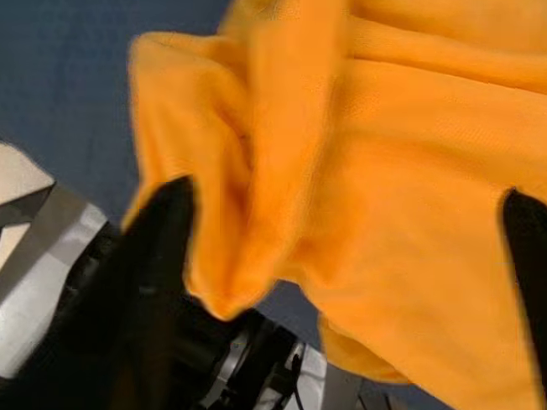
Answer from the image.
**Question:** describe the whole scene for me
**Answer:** A crumpled orange cloth lies over a dark blue-grey surface and takes up most of the view. Black gripper fingers poke in from the lower left and the right edge. At the lower left there are silver and black mechanical parts, somewhat blurred.

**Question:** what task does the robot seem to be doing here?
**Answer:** handling or folding cloth

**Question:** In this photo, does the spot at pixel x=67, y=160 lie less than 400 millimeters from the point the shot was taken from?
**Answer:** Yes

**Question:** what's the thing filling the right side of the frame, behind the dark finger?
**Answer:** a piece of orange fabric

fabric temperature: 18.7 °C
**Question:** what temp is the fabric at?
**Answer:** 18.7 °C

